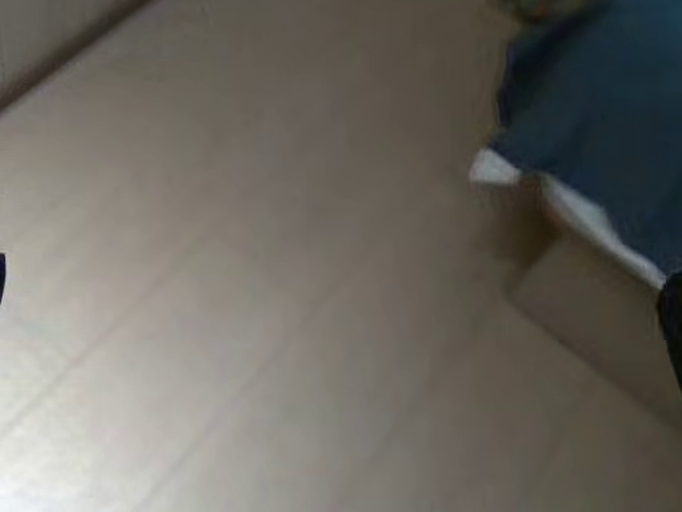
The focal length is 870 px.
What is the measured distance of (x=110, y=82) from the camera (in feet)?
2.84

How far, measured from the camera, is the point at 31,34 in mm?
808

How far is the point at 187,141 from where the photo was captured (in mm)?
854

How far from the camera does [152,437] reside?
704 millimetres

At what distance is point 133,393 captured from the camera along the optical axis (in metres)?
0.72

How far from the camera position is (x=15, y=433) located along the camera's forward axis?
0.68m

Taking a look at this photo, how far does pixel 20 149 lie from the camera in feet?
2.64

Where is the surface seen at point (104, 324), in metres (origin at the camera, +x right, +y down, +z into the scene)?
(-0.209, 0.060, 0.742)

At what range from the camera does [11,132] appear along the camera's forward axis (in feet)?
2.67

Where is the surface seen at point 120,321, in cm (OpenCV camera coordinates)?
(-19.5, 5.8, 74.6)

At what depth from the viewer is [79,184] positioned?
80.2 centimetres

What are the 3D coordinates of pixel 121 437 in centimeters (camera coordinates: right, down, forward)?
(-18.3, 15.0, 69.7)
